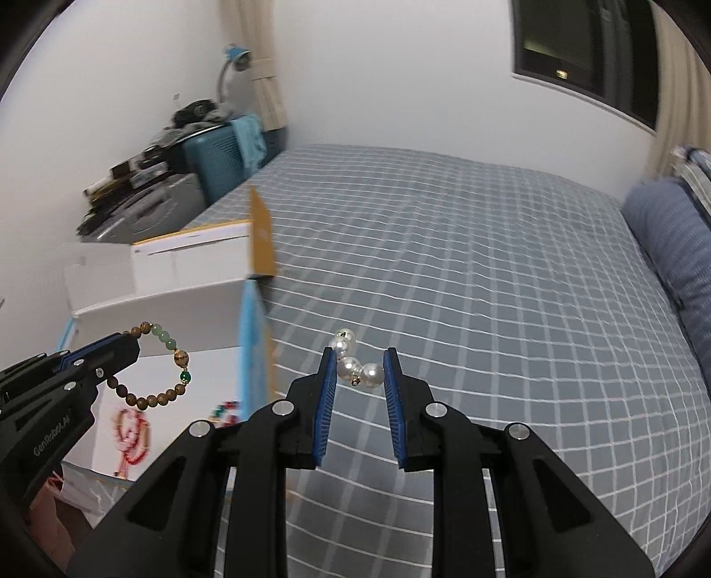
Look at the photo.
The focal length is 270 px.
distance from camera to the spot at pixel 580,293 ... 454mm.
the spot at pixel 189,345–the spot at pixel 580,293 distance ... 742mm.
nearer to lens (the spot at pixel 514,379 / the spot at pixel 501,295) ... The spot at pixel 514,379.
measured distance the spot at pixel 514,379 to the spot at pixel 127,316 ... 548mm.
